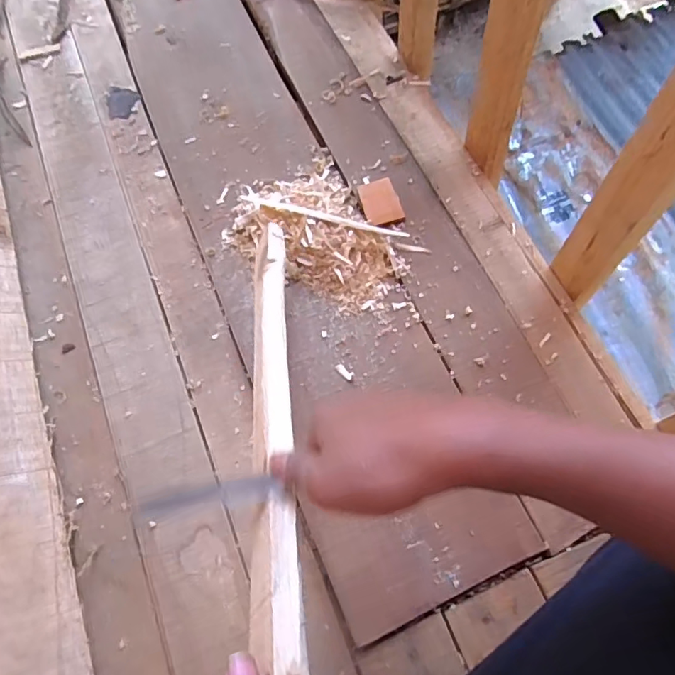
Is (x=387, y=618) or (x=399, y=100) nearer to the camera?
(x=387, y=618)

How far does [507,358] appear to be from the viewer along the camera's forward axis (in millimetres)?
558

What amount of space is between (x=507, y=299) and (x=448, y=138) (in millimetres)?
252

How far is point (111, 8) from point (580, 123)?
1.01 metres

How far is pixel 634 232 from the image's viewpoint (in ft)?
1.57

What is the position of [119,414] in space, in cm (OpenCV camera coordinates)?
(-23.0, 8.1, 55.3)

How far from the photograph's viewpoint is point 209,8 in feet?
2.68

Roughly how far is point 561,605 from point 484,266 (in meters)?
0.36

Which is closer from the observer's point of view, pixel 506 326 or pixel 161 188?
pixel 506 326

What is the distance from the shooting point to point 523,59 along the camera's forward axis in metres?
0.55

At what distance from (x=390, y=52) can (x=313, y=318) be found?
45.4cm

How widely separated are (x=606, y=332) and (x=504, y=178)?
1.324 ft

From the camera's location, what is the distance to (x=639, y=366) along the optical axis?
1.09 m

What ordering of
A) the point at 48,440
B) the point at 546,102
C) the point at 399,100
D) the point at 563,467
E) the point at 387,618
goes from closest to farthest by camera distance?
the point at 563,467
the point at 387,618
the point at 48,440
the point at 399,100
the point at 546,102

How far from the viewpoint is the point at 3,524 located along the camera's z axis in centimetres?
46.3

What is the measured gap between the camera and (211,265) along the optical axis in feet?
2.05

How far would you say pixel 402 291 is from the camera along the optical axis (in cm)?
59.5

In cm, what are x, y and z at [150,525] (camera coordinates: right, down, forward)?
(-18.0, 18.0, 50.1)

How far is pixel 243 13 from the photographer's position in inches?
31.80

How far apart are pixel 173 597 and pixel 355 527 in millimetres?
178

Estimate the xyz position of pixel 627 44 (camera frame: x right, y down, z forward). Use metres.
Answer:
(0.762, -0.771, 1.383)

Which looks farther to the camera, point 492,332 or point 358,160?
point 358,160

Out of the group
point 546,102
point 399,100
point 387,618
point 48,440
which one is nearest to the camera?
point 387,618
